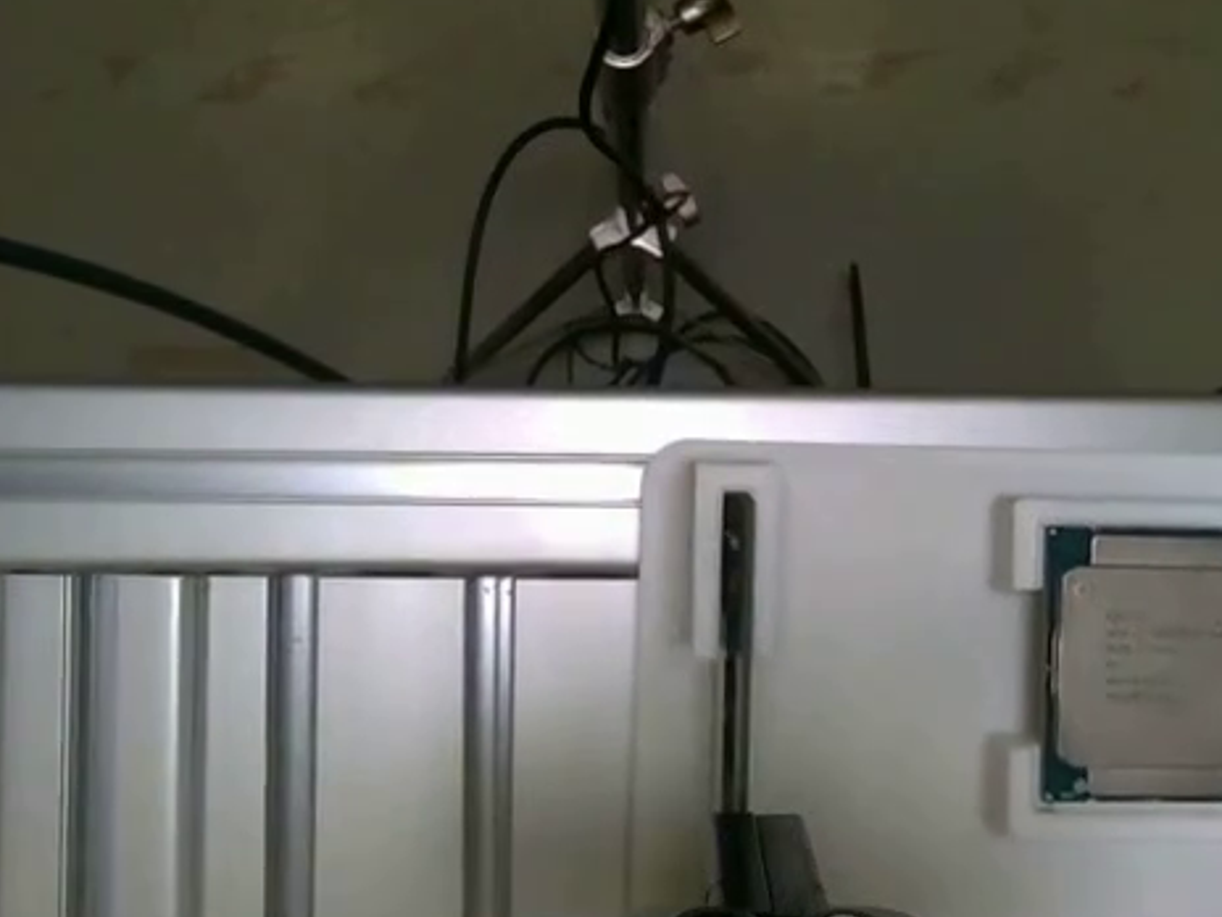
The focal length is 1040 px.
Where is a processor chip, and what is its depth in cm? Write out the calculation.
Position in the image: (1162, 617)
Endpoints: (1159, 798), (1162, 529)
Apparent size = √((1162 - 1159)² + (798 - 529)²) = 269 px
Actual size ≈ 5.1 cm
Distance from the camera = focal length · actual size / apparent size = 1040 · 5.1 / 269 = 19.7 cm
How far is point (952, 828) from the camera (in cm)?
20.4
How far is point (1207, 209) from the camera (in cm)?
110.2
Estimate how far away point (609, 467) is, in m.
0.212
